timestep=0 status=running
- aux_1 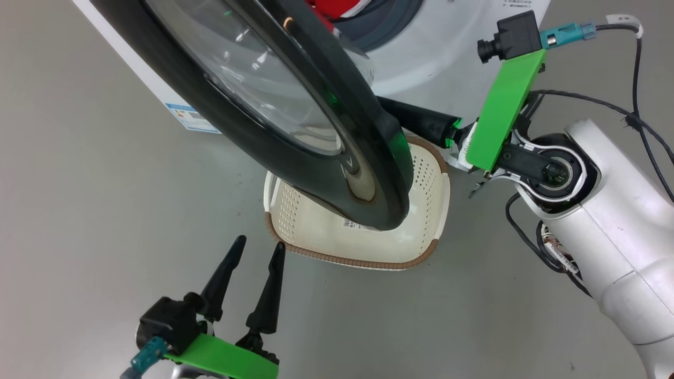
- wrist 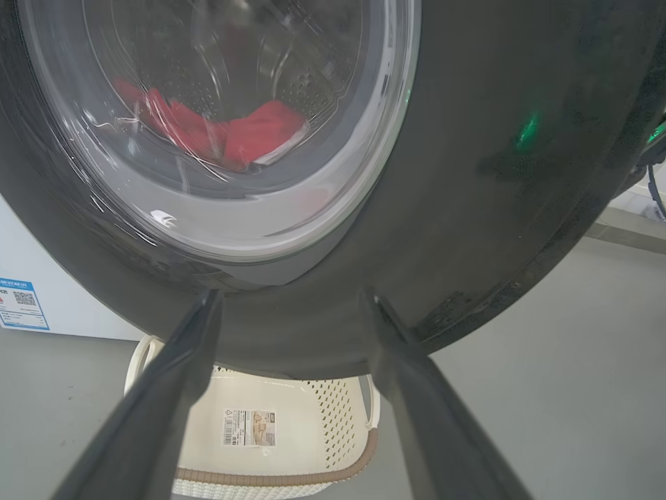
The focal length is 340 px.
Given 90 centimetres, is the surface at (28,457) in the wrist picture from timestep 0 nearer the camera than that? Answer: Yes.
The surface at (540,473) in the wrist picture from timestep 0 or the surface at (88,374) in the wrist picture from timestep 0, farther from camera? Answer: The surface at (540,473) in the wrist picture from timestep 0.
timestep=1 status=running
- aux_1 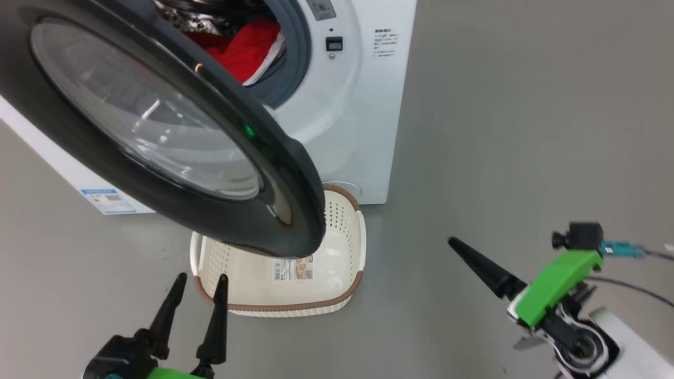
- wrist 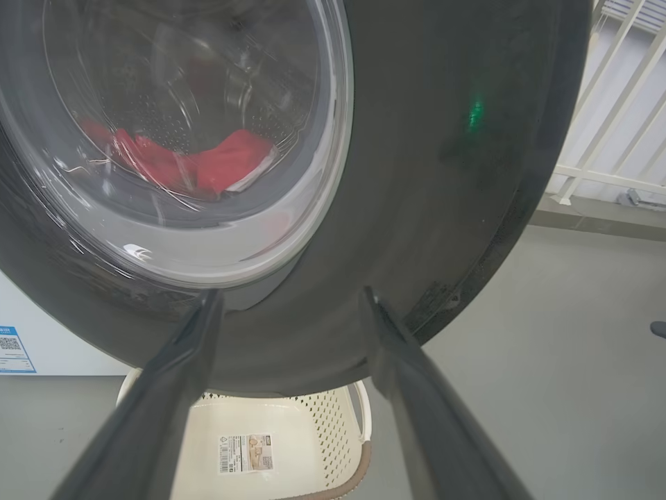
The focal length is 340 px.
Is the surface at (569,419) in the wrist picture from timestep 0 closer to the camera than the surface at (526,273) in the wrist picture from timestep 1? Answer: Yes.
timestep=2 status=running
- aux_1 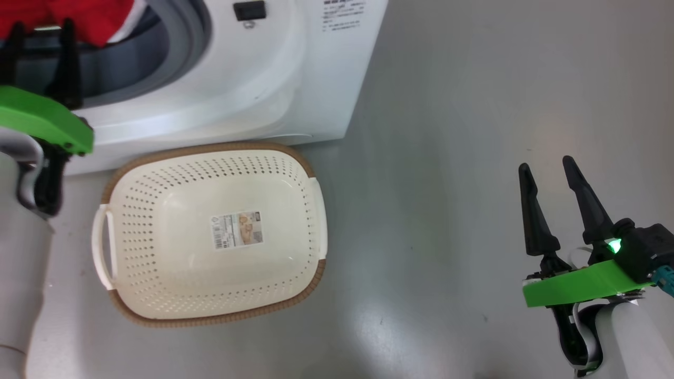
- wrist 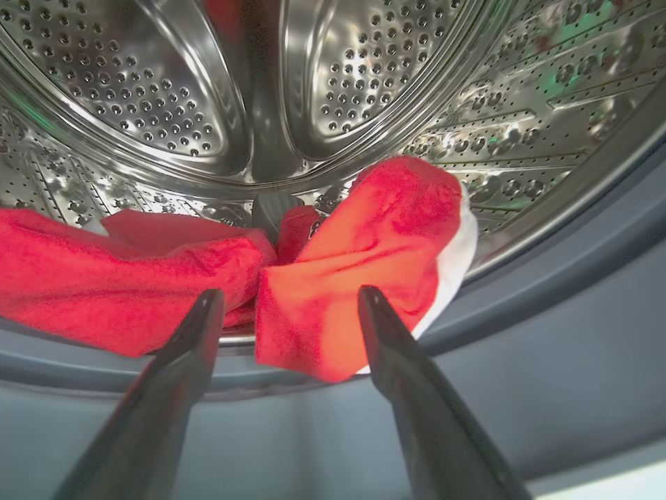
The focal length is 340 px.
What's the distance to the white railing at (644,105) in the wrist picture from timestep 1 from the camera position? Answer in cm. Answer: 143.6 centimetres.
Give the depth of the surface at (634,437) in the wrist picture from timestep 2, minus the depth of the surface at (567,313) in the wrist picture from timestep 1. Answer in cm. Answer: -104.4 centimetres.
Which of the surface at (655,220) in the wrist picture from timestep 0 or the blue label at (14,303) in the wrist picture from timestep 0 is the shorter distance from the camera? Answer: The blue label at (14,303) in the wrist picture from timestep 0.
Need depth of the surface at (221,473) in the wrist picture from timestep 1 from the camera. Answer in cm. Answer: 44.6 centimetres.
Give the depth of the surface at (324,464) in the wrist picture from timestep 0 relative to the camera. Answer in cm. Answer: 48.6 centimetres.
